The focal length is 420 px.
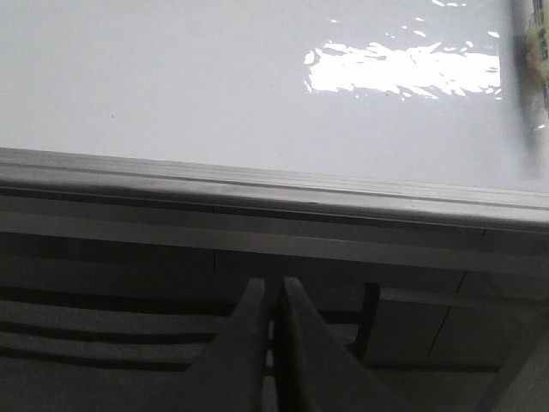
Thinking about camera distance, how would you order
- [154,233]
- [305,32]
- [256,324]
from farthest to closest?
[154,233]
[305,32]
[256,324]

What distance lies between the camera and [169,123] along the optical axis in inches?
9.77

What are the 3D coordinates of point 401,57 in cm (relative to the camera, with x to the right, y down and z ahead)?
(7.5, -7.9, 25.5)

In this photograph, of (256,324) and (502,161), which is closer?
(256,324)

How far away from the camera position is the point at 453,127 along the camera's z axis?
247mm

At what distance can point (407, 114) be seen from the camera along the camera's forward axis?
24.9 centimetres

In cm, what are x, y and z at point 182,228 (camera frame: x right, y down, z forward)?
(-5.8, 2.5, 26.6)

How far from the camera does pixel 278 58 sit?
0.835ft

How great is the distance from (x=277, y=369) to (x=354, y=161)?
161mm

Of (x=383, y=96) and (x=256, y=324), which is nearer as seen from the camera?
(x=256, y=324)

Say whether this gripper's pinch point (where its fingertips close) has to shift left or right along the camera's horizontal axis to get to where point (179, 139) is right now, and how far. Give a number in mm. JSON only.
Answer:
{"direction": "left", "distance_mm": 55}

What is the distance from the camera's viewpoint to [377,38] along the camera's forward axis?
25.7cm

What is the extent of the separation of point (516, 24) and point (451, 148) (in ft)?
0.29

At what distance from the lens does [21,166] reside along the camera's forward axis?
0.24 metres

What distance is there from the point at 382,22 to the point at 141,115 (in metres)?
0.15

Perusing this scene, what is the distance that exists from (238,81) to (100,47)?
85 millimetres

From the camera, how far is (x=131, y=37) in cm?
25.7

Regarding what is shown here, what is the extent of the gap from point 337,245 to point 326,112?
8.4 centimetres

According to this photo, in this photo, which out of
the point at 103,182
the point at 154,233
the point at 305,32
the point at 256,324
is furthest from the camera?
the point at 154,233

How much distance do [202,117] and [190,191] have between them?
0.150 feet

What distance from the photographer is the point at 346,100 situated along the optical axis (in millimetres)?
250

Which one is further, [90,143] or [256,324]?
[90,143]

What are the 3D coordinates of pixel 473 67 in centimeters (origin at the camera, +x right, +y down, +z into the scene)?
(11.8, -7.2, 25.3)

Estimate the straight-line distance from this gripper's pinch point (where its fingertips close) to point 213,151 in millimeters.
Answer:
145

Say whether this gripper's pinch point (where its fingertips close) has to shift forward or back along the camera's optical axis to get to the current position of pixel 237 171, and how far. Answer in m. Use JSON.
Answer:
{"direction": "forward", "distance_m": 0.126}

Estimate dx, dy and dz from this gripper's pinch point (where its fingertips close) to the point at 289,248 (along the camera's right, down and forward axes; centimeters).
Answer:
(1.0, 0.7, 16.6)

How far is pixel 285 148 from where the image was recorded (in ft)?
0.81
